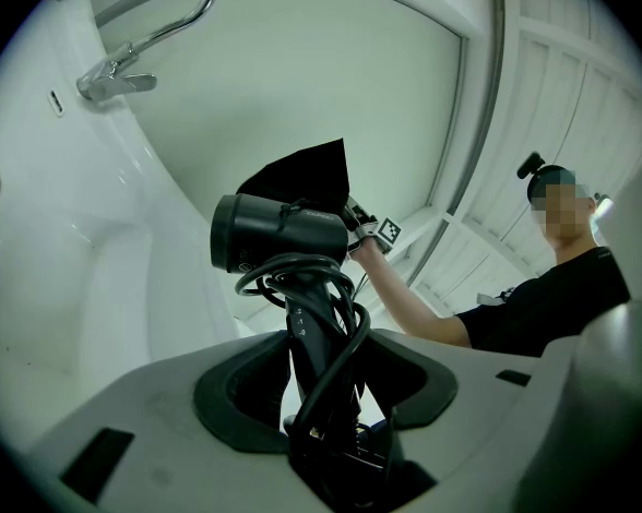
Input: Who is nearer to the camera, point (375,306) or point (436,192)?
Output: Pretty sure it's point (436,192).
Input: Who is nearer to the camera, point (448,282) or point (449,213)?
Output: Pretty sure it's point (449,213).
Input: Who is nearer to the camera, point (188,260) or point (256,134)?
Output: Pretty sure it's point (188,260).
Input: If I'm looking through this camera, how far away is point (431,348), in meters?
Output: That's 0.07 m.
